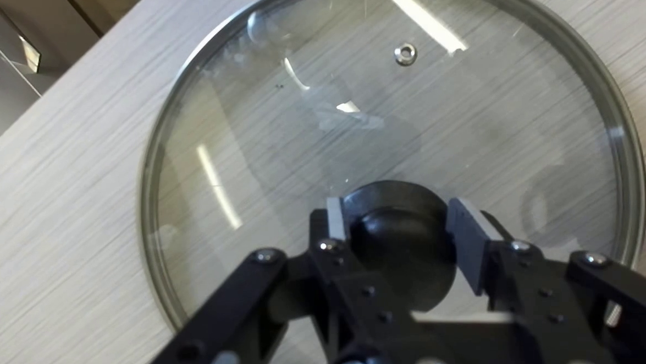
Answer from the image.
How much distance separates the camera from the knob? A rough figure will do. 0.16 m.
